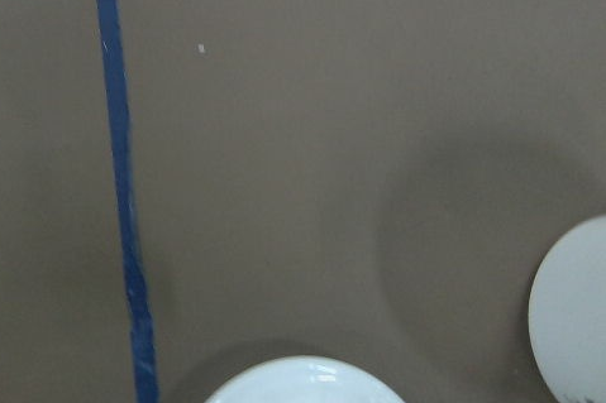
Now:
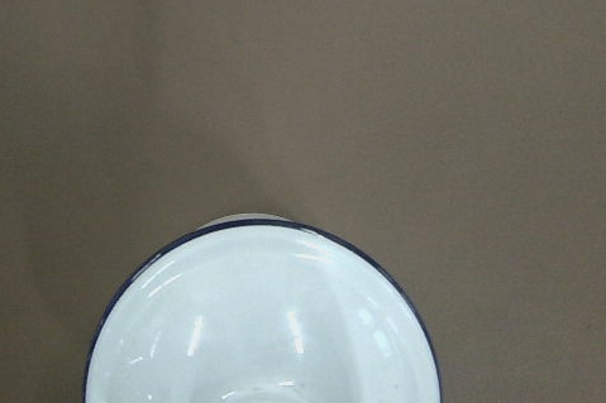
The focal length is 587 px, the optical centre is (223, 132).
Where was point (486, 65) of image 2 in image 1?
out of view
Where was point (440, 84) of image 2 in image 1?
out of view
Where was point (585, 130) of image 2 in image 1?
out of view
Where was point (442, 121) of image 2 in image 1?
out of view
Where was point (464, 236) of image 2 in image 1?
out of view
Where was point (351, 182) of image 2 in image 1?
out of view
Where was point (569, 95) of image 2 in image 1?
out of view
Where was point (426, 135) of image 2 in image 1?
out of view
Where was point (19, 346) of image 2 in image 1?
out of view
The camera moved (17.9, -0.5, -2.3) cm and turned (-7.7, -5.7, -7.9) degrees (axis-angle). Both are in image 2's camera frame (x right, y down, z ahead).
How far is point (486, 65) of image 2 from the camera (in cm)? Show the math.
In image 1: out of view, so can't triangulate
Estimated depth ~ 28.6 cm
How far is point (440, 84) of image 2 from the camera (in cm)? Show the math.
In image 1: out of view, so can't triangulate
Estimated depth ~ 28.6 cm
